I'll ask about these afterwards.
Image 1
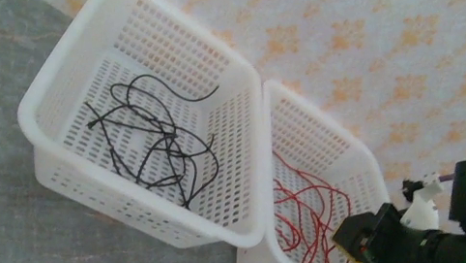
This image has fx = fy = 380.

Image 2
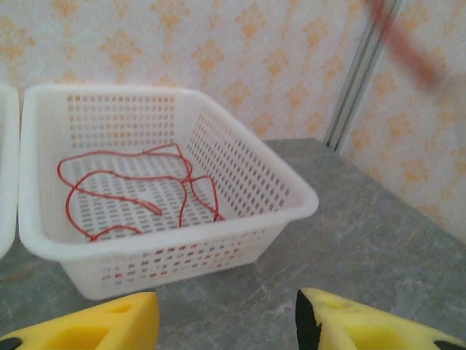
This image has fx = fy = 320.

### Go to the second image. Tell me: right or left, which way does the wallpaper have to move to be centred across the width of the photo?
left

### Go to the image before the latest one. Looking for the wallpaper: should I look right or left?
right

